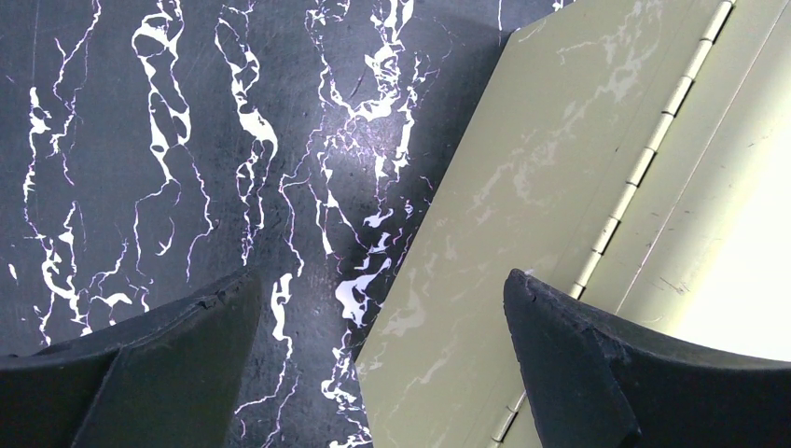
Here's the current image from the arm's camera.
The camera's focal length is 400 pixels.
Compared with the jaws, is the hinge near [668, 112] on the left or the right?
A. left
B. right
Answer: B. right
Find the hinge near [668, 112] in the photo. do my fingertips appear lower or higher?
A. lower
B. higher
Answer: A. lower
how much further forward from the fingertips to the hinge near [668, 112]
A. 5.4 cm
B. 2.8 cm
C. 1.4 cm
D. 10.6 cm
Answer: B. 2.8 cm
